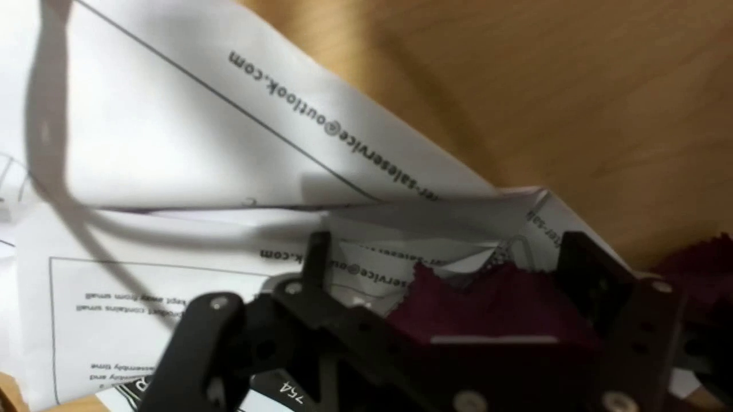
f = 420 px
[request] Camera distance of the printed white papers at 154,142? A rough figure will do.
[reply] About 16 cm
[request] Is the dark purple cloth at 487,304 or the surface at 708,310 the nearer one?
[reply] The surface at 708,310
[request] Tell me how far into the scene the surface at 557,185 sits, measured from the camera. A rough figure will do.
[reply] About 16 cm
